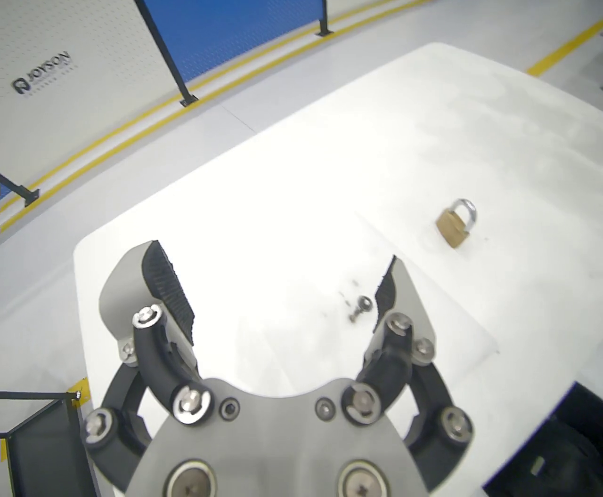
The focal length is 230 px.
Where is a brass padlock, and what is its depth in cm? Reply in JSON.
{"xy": [449, 223], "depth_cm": 28.0}
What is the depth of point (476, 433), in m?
0.199
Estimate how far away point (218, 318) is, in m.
0.299
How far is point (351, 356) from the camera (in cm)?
25.0
